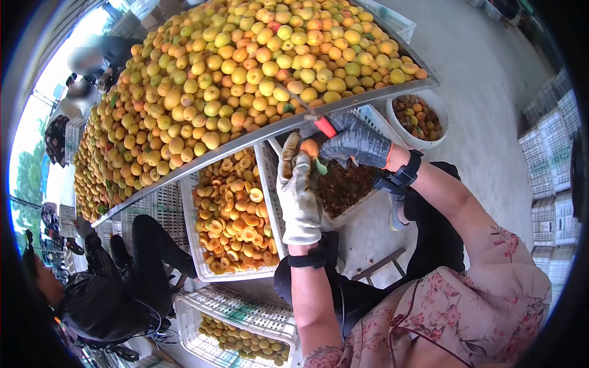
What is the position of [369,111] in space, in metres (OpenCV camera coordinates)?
(0.240, -0.215, 0.581)

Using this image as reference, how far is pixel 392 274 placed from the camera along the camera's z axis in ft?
2.206

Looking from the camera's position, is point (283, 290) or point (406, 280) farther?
point (406, 280)

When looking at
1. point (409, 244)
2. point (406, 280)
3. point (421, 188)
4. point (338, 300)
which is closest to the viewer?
point (421, 188)

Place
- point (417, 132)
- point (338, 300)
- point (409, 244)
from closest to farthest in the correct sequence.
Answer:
point (338, 300) → point (417, 132) → point (409, 244)

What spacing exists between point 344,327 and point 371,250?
1.465ft

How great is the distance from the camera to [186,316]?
559 millimetres

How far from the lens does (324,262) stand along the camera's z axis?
0.292 m

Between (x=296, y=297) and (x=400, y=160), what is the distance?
0.952ft

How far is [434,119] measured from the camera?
1.906ft

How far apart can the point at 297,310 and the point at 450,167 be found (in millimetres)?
448

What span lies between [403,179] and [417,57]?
40.2 cm

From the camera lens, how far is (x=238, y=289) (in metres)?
0.775

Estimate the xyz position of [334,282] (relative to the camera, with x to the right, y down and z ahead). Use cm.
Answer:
(7.2, 21.5, 33.1)

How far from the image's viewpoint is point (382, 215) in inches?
29.04

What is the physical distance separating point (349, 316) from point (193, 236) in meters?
0.578

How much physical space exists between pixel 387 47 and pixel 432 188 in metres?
0.417

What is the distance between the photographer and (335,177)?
2.427 ft

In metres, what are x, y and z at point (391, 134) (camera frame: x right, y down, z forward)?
(0.304, -0.133, 0.550)

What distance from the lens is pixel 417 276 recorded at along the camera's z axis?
37.3 centimetres

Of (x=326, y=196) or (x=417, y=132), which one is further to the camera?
(x=326, y=196)

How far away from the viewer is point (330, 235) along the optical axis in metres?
0.336
